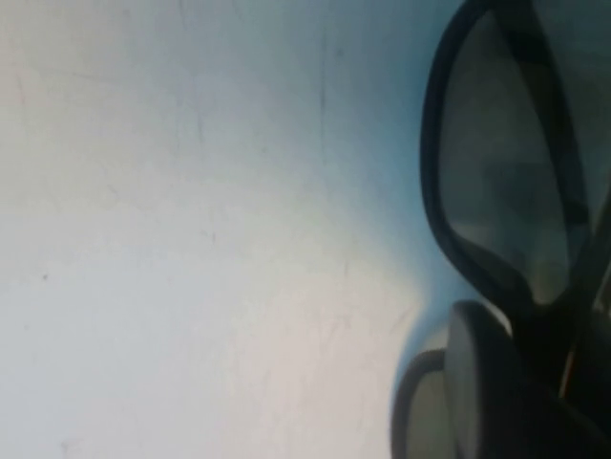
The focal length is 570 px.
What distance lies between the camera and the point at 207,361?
14.3 centimetres

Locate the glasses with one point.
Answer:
(433, 190)

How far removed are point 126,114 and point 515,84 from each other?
0.083 meters

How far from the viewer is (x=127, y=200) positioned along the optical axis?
0.415 ft

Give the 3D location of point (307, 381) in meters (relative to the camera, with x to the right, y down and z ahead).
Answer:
(0.003, 0.037, 0.146)

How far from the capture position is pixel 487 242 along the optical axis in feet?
0.448

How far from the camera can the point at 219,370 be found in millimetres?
144

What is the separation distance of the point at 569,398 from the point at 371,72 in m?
0.073

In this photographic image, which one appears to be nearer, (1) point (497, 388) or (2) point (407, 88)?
(1) point (497, 388)

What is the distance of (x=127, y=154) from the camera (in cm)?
12.3

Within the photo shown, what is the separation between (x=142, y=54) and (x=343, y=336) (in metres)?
0.079

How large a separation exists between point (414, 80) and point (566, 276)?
0.060 m

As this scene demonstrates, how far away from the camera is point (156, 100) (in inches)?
4.68

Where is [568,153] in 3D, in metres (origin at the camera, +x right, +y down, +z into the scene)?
(0.061, -0.018, 0.130)

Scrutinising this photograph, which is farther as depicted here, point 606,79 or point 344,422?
point 344,422

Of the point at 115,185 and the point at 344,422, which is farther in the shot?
the point at 344,422

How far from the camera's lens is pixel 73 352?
14.0 centimetres

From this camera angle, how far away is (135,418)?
0.148 metres
